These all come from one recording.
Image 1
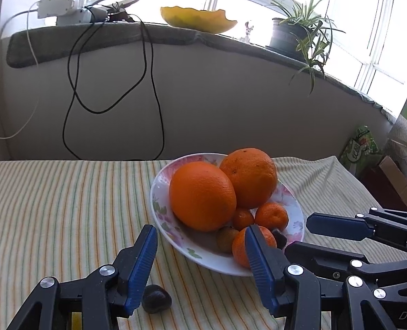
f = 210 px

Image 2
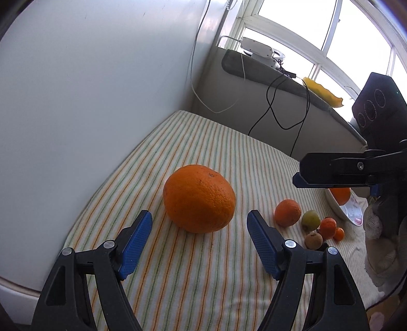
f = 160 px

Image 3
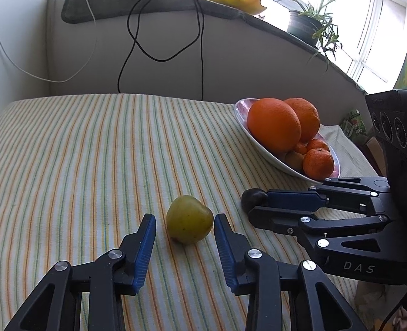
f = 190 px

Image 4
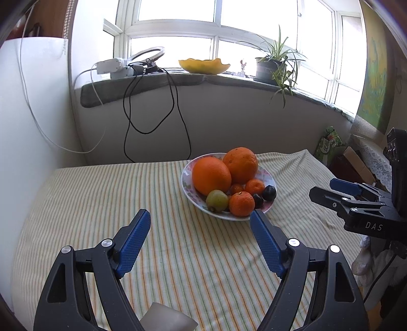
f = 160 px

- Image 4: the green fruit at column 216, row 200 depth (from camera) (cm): 22
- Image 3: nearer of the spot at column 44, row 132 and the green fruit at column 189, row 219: green fruit at column 189, row 219
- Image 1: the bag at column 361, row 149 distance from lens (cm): 69
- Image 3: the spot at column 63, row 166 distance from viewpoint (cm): 14
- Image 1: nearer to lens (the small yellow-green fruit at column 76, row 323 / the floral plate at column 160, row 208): small yellow-green fruit
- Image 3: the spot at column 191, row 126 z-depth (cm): 23
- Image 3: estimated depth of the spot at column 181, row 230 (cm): 12
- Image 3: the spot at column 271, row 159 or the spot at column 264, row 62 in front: spot at column 271, row 159
